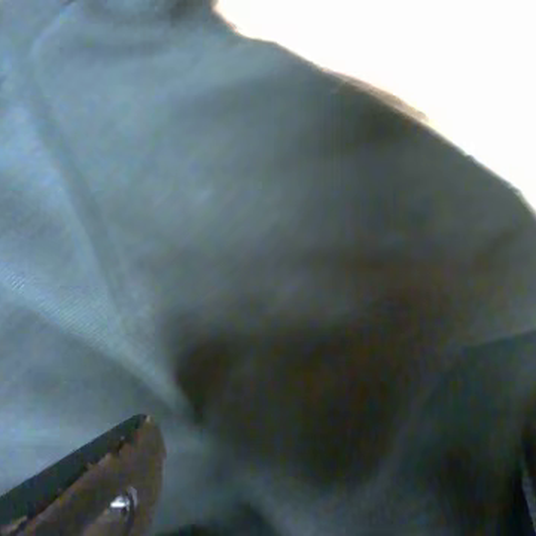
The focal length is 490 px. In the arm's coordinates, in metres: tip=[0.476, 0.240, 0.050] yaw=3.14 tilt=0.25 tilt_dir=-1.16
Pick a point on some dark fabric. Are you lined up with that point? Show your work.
Dark fabric: pixel (161, 209)
Spot straight below the gripper: (353, 374)
Offset right in the picture ≈ -0.057 m
Offset up in the picture ≈ 0.041 m
Picture right, in the arm's axes = (cos(yaw), sin(yaw)) = (cos(3.14), sin(3.14)) = (-1.000, 0.002)
Picture up, in the arm's axes = (-sin(yaw), cos(yaw)) = (-0.002, -1.000)
Move = offset right * picture right + offset up * picture up = -0.057 * (-1.000, 0.002) + 0.041 * (-0.002, -1.000) = (0.057, -0.041) m
New position = tip + move = (0.476, 0.240) + (0.057, -0.041) = (0.533, 0.199) m
Length of the move = sqrt(0.057^2 + (-0.041)^2) = 0.070 m
Lined up (within 0.02 m)? 0.070 >= 0.02, so no
